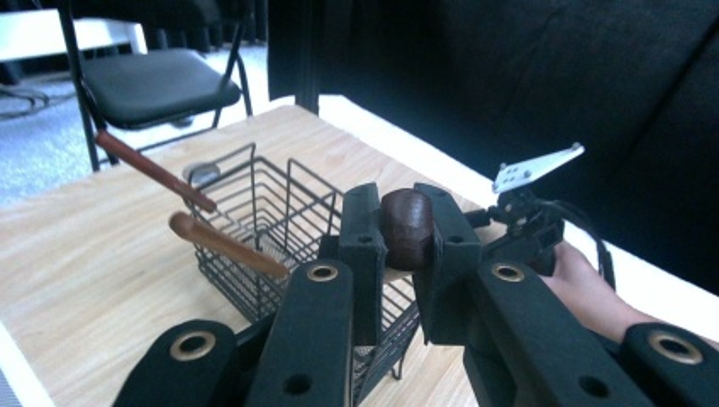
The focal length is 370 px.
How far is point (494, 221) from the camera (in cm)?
46.1
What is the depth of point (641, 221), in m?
1.130
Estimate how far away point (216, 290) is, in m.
0.375
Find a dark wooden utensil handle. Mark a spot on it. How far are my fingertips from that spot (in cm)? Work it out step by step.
Where the fingertips would meet: at (390, 228), depth ≈ 11.4 cm
Dark wooden utensil handle: at (404, 229), depth ≈ 8.5 cm
Ahead = object depth - fingertip depth = 8.5 - 11.4 = -2.9 cm
Right of the fingertips ≈ 0.1 cm
Down from the fingertips ≈ -0.1 cm
Total distance = √(ahead² + right² + down²) = √((-2.9)² + 0.1² + (-0.1)²) = 2.9 cm
